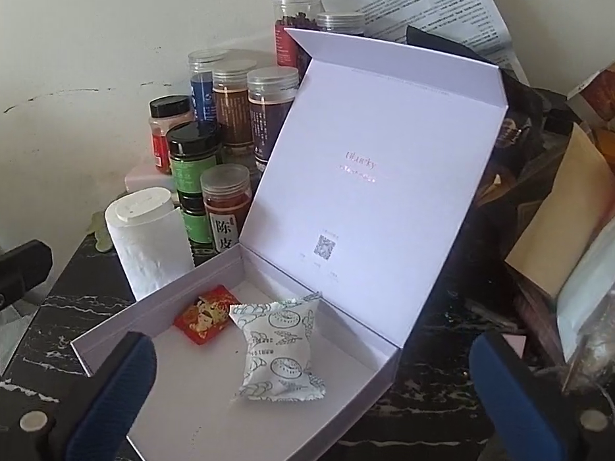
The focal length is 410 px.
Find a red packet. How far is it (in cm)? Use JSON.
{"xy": [204, 318], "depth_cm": 41.1}
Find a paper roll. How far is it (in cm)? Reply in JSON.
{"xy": [145, 229], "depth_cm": 38.3}
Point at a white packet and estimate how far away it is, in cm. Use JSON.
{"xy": [277, 330], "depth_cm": 35.8}
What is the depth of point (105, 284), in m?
0.49
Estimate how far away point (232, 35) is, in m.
0.53
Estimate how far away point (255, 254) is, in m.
0.45
